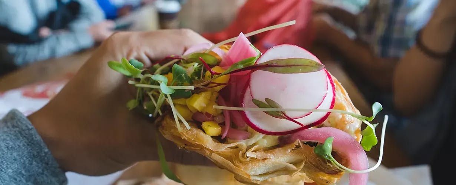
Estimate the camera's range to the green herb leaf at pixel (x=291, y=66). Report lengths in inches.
~7.4 in
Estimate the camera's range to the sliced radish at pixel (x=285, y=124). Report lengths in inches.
~8.0 in
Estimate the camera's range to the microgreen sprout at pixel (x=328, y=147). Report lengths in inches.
~7.3 in
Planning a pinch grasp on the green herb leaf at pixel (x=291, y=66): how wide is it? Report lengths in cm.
~0.7 cm
